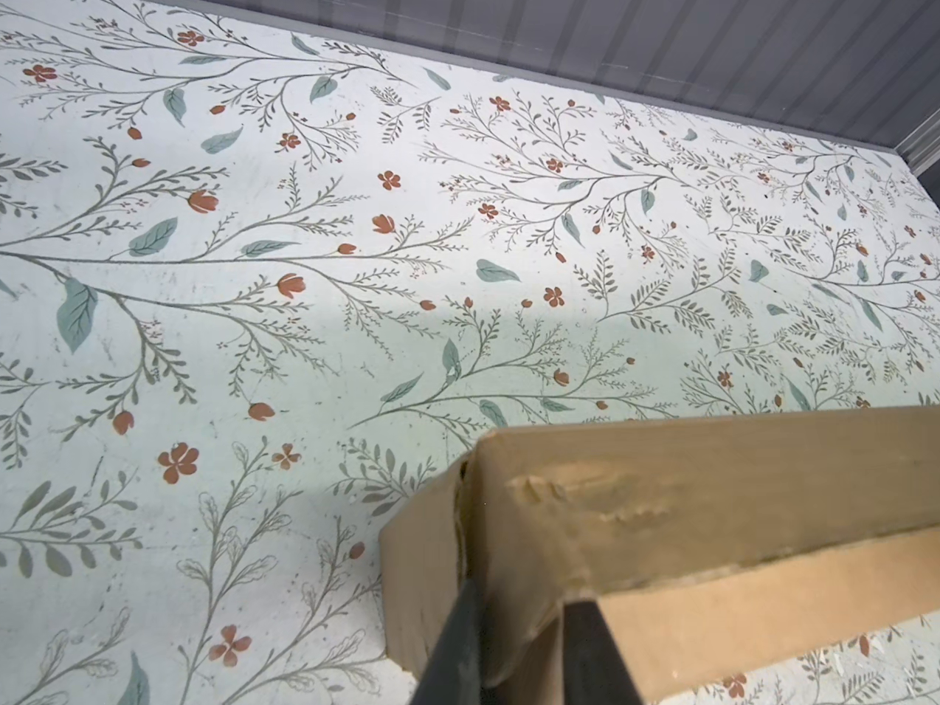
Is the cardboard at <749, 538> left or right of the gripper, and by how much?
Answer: 4.3 cm right
